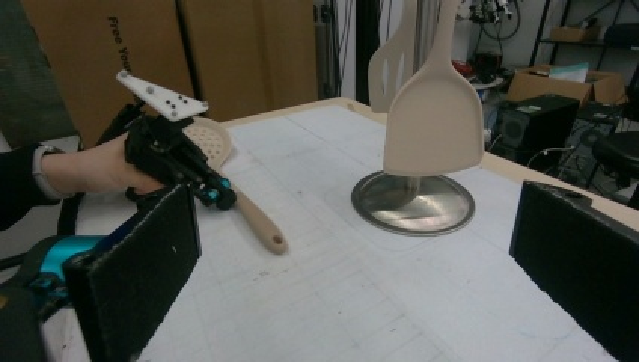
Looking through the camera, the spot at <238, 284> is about 30 centimetres away.
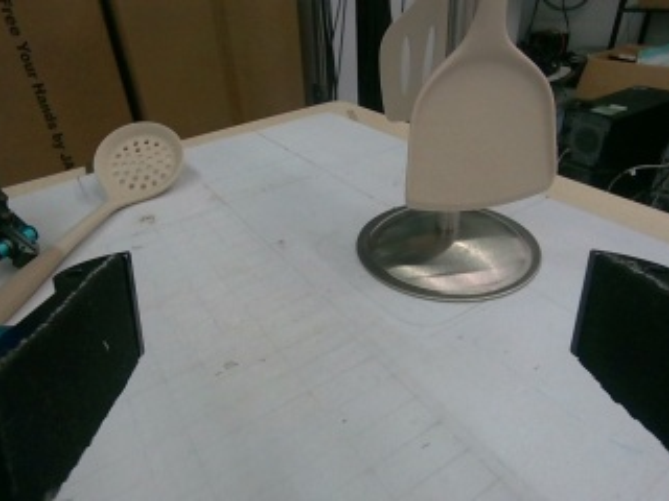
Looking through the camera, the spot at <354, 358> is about 29 centimetres away.
